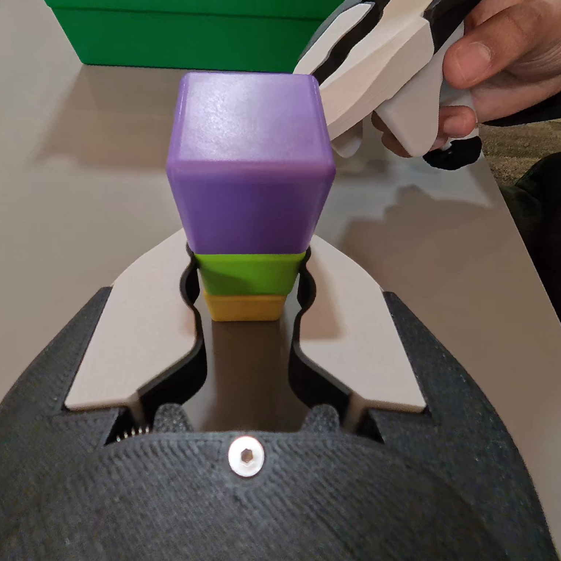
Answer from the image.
[request] Depth to the point at (485, 369), please.
[reply] Approximately 18.7 centimetres.
[request] If I'm looking through this camera, how far away is the point at (424, 199)?
[reply] Approximately 23.6 centimetres.
[request] If I drew a straight line from the point at (500, 57) to the point at (128, 276), how long would it be?
[reply] Approximately 18.5 centimetres.
[request] What's the as-the-crow-flies distance from the point at (254, 6) to the point at (485, 369)?
[reply] Approximately 31.3 centimetres.
[request] Which sits closer to the camera, the point at (128, 276) or the point at (254, 6), in this frame?
[reply] The point at (128, 276).
[request] Measure the straight-line distance from the point at (424, 199) to the point at (413, 261).
[reply] Approximately 5.9 centimetres.
[request] How far back from the lens is the point at (413, 261)?
[reply] Approximately 21.2 centimetres.
